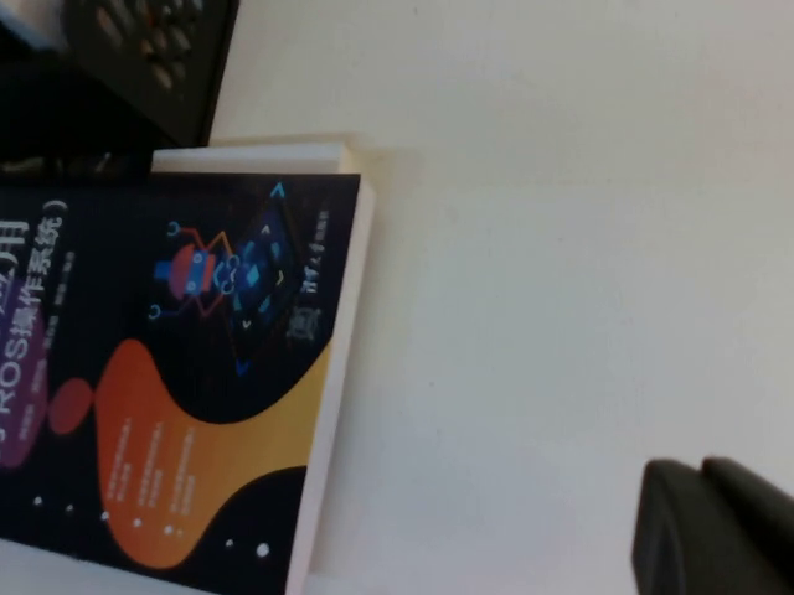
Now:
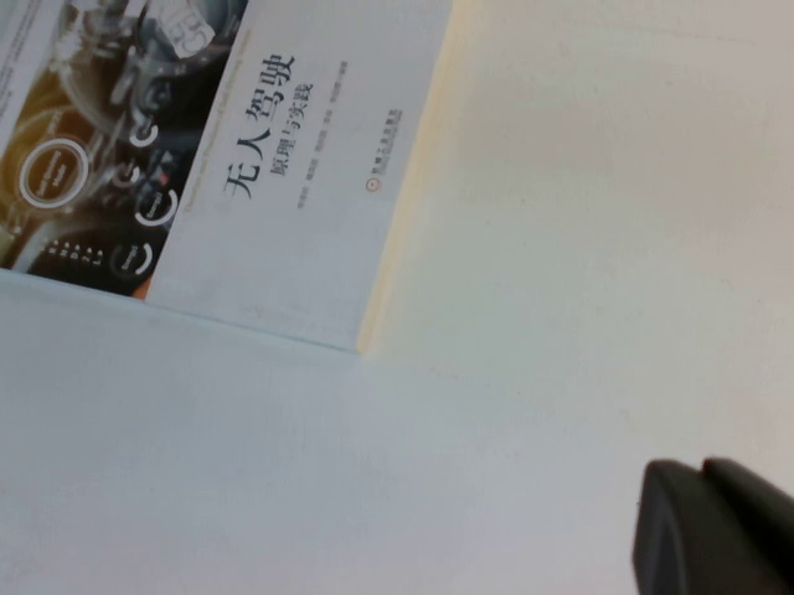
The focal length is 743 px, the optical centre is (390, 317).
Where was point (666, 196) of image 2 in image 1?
[576, 366]
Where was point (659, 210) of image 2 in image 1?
[570, 382]
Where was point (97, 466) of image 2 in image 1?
out of view
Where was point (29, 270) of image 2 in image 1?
out of view
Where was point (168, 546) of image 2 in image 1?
out of view
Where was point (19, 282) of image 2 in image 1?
out of view
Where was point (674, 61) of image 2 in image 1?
[564, 212]
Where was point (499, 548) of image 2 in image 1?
out of view
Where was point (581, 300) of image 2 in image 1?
[503, 494]
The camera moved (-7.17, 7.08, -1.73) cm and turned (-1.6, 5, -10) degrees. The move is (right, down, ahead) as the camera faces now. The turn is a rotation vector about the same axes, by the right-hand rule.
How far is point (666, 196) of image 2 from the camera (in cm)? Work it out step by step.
In image 1: (576, 366)
Lens distortion: small
Without the rotation = (576, 366) rotated by (1.6, -5, 10) degrees = (499, 370)
Shift in y = 370 - 196 = 174 px
Pixels from centre = 370 - 317 = 53 px
Depth = (focal length * move down - pixels from centre * move ahead) / shift = (743 * 7.08 - 53 * (-1.73)) / 174 = (5260.44 - (-91.69)) / 174 = 5352.13 / 174 = 30.8 cm
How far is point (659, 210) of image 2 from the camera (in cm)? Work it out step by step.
In image 1: (570, 382)
Lens distortion: small
Without the rotation = (570, 382) rotated by (1.6, -5, 10) degrees = (491, 384)
Shift in y = 384 - 210 = 174 px
Pixels from centre = 384 - 317 = 67 px
Depth = (focal length * move down - pixels from centre * move ahead) / shift = (743 * 7.08 - 67 * (-1.73)) / 174 = (5260.44 - (-115.91)) / 174 = 5376.35 / 174 = 30.9 cm
